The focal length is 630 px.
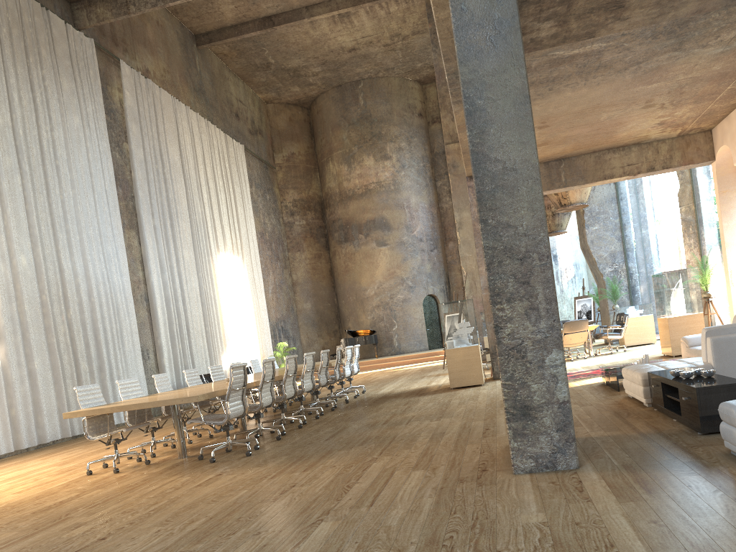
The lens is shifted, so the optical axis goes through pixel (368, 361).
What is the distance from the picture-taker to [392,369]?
70.9 feet

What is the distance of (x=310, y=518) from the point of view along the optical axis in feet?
13.2

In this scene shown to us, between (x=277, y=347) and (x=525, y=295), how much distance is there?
2016 centimetres

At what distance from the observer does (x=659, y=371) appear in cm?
614

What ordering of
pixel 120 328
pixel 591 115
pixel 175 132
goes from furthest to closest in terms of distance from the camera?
pixel 175 132 > pixel 120 328 > pixel 591 115

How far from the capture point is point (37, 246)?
11559 mm

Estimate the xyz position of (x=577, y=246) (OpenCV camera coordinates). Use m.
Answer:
(8.41, -4.60, 25.36)

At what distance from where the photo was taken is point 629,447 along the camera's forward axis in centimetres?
474

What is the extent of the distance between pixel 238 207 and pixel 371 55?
7.89m

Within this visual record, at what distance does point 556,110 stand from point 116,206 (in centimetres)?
1003

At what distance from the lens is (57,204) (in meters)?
12.3

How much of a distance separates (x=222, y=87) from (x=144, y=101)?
651cm

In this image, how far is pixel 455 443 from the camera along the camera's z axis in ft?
19.5

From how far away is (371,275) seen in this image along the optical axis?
25949 mm

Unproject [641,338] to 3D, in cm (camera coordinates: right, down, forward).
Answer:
(674, -57, 1556)

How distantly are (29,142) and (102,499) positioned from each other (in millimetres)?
8985

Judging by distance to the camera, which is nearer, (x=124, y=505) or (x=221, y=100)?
(x=124, y=505)

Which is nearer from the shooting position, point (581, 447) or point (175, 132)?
point (581, 447)

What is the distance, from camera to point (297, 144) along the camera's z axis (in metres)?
27.1

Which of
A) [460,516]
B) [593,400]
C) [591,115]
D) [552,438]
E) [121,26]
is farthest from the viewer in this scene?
[121,26]

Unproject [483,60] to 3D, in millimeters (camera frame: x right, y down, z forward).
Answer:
(782, -2039, 4284)

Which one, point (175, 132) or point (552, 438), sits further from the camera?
point (175, 132)

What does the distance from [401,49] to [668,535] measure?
941 inches
